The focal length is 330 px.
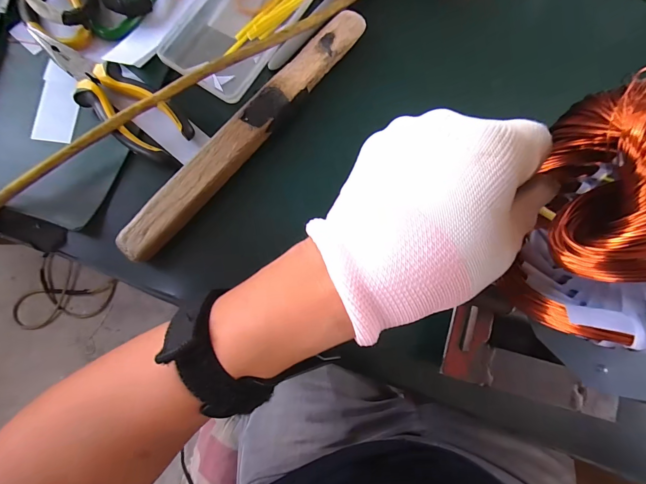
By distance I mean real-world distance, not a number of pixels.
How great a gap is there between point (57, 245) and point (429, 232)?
0.941ft

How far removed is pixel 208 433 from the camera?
0.478 m

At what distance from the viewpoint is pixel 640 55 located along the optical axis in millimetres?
330

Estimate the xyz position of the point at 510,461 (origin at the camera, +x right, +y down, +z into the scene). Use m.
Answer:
(0.224, 0.262, 0.394)

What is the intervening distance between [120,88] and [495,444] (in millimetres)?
547

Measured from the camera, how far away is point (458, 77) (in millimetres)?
326

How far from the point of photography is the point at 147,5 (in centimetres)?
28.1

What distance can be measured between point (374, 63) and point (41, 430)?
1.184 feet

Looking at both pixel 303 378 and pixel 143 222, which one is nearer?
pixel 143 222

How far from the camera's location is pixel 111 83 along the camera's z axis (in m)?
0.267

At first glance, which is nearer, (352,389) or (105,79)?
(105,79)

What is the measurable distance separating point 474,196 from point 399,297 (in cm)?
5.0

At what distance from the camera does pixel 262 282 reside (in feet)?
0.549

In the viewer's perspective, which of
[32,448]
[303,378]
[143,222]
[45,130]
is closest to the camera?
[32,448]

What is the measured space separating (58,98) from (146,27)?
0.322 feet

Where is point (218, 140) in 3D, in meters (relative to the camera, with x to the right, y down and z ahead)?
(-0.084, -0.082, 0.264)

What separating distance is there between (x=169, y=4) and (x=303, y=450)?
47.2 centimetres

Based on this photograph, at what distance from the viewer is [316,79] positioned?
11.28 inches

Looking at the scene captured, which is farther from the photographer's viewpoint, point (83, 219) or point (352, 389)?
point (352, 389)

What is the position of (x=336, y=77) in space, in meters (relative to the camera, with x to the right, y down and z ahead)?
(0.012, -0.150, 0.301)

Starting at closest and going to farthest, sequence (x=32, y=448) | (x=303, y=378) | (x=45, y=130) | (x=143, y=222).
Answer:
(x=32, y=448), (x=143, y=222), (x=45, y=130), (x=303, y=378)

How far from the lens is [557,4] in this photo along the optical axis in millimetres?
335

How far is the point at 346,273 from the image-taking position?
0.138m
